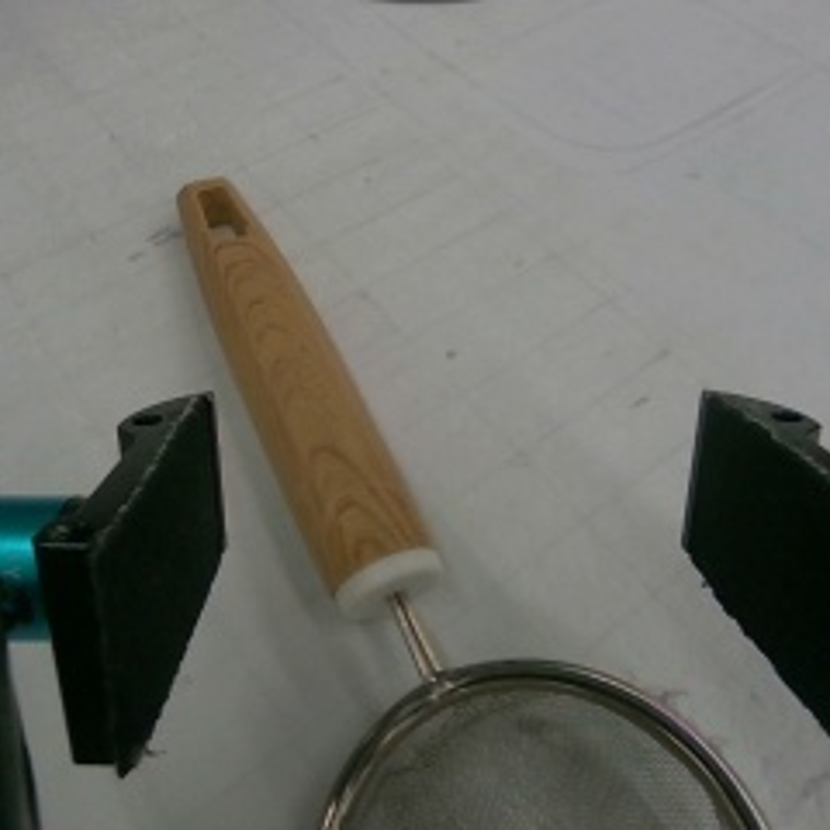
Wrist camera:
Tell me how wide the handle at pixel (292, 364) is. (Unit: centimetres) 2.1 cm
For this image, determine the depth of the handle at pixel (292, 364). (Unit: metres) 0.150 m
